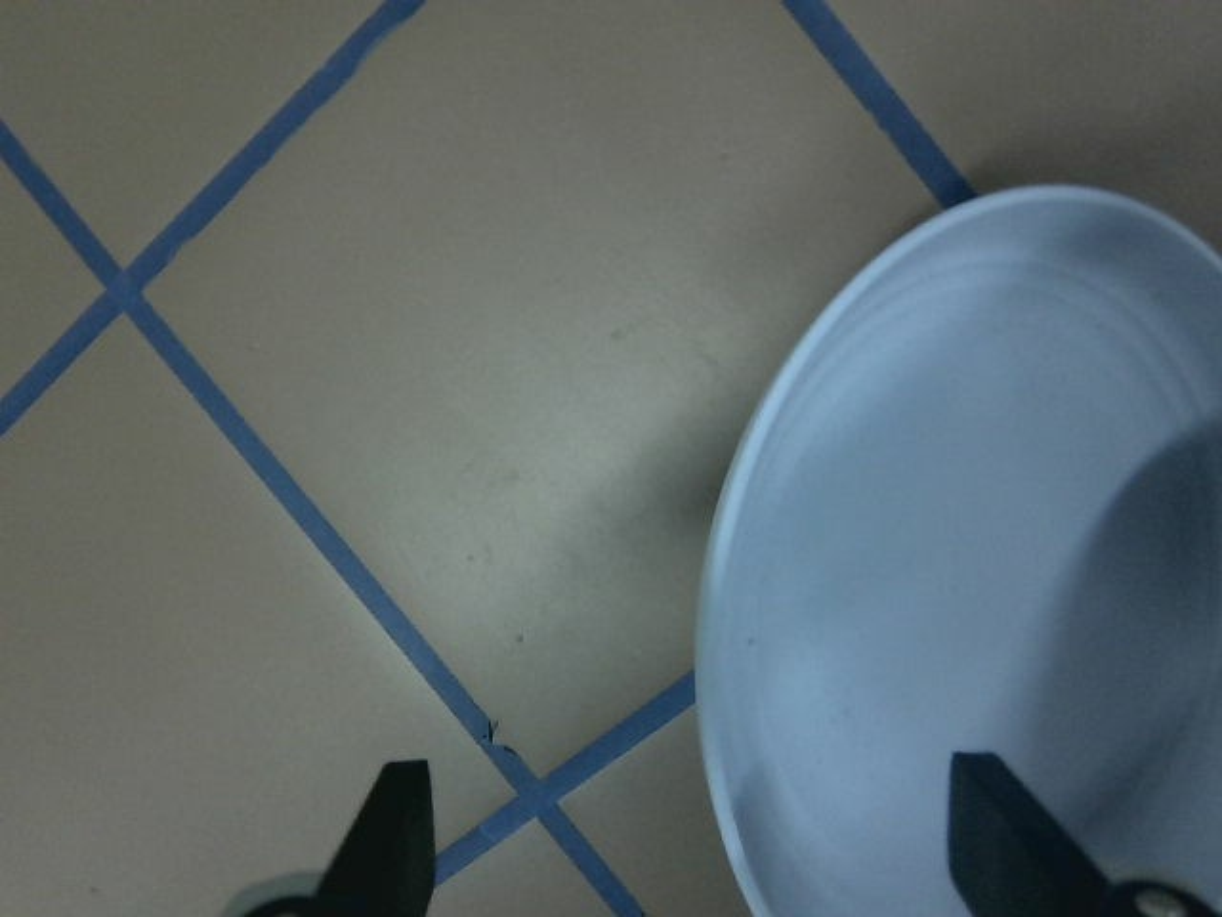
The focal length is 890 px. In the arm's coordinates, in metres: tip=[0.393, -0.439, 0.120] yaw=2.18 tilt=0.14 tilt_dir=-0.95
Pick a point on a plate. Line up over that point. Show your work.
Plate: at (965, 554)
Where the gripper would land: (715, 590)
Error right in the image ~ 0.076 m
Error up in the image ~ 0.015 m
Image right, in the arm's axes = (cos(yaw), sin(yaw)) = (cos(2.18), sin(2.18)) = (-0.572, 0.820)
Image up, in the arm's axes = (-sin(yaw), cos(yaw)) = (-0.820, -0.572)
Move = error right * image right + error up * image up = 0.076 * (-0.572, 0.820) + 0.015 * (-0.820, -0.572) = (-0.056, 0.054) m
New position = tip + move = (0.393, -0.439) + (-0.056, 0.054) = (0.337, -0.385) m
Distance to move = sqrt((-0.056)**2 + 0.054**2) = 0.078 m
Lined up before the move (within 0.02 m)? 0.078 >= 0.02, so no
